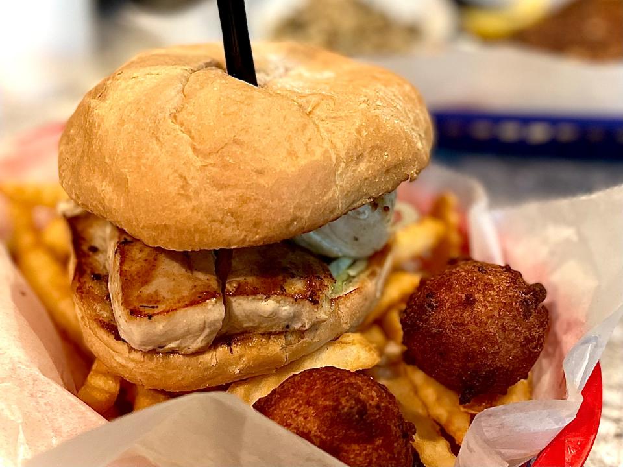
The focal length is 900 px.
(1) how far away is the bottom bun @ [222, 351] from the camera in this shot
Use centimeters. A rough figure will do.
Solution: 27cm, roughly.
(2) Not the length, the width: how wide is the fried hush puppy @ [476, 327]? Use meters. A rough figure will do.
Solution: About 0.05m across.
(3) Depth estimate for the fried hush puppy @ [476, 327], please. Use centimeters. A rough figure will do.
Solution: 27cm or so.
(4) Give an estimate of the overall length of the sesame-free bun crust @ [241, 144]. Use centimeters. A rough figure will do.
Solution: 11cm end to end.
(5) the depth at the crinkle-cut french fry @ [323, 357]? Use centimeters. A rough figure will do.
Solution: Looks like 28cm.
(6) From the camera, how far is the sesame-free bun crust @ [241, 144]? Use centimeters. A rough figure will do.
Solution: Somewhere near 26cm.
